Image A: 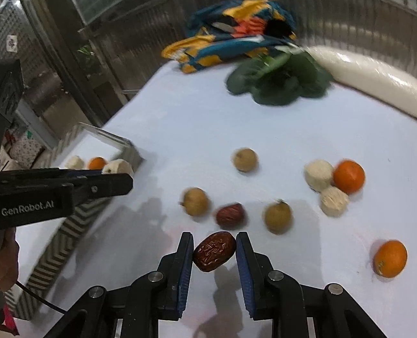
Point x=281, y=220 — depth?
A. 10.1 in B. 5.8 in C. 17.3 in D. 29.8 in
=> B
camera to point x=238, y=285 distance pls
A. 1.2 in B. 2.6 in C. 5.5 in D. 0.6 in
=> C
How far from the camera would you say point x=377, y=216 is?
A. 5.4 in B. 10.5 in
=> A
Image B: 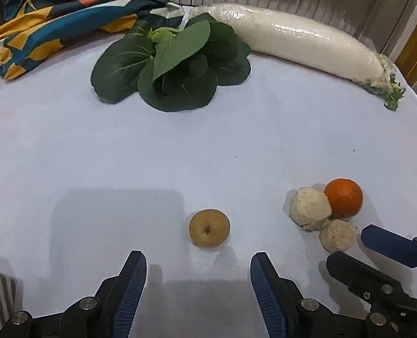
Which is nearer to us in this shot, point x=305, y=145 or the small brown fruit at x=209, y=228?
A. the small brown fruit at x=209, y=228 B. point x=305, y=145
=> A
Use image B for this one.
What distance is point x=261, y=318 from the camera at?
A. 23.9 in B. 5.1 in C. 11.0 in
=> B
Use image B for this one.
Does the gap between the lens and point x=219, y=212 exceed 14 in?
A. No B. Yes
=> A
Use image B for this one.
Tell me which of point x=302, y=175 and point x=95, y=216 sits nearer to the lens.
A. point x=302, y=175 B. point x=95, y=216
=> B
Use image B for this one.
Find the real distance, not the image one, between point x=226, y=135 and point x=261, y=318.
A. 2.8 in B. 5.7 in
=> B
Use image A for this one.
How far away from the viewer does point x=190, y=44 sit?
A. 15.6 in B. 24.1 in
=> A
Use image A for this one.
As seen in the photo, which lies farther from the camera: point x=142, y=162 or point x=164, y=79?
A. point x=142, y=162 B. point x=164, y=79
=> B
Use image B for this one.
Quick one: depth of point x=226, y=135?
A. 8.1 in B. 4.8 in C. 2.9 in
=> A
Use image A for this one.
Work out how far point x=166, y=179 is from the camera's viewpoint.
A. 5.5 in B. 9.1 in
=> B
